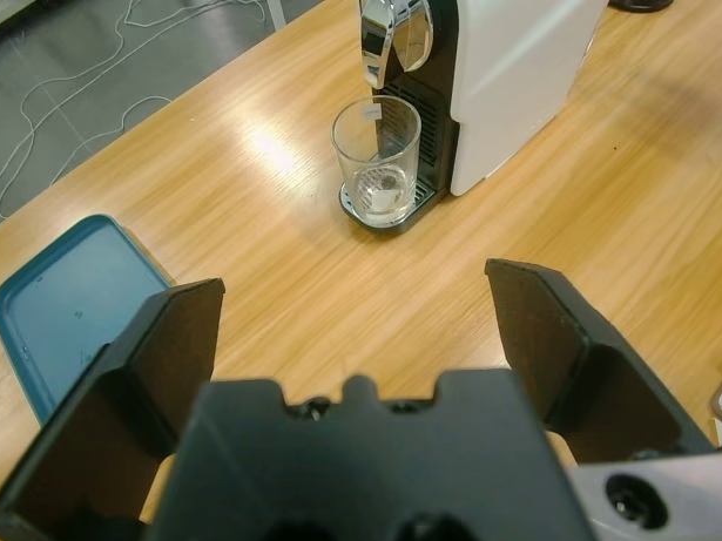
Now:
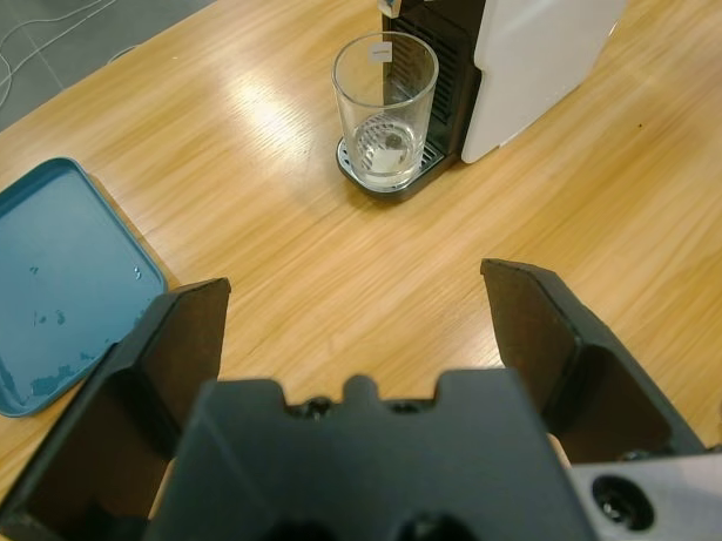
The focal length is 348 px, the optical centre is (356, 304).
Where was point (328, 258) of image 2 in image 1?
[337, 288]
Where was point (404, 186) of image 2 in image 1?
[401, 220]
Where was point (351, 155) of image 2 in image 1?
[352, 197]
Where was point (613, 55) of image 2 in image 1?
[586, 85]
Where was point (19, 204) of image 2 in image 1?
[62, 257]
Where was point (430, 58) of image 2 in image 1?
[413, 115]
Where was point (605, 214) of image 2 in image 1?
[586, 232]
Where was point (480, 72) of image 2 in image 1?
[457, 123]
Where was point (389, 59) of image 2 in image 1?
[379, 116]
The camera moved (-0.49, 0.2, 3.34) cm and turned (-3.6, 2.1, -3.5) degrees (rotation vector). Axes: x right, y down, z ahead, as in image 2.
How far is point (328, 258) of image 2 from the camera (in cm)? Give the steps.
Same point in image 1: (337, 288)
Lens distortion: small
Corrected for the turn = (337, 288) rotated by (3.6, -2.1, 3.5) degrees = (326, 264)
Parallax in y = 264 − 258 = 6 px, too small to triangulate
Depth by eye ≈ 31.0 cm
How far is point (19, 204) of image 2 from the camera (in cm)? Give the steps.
Same point in image 1: (62, 257)
Lens distortion: too large to triangulate
Depth by eye ≈ 35.4 cm
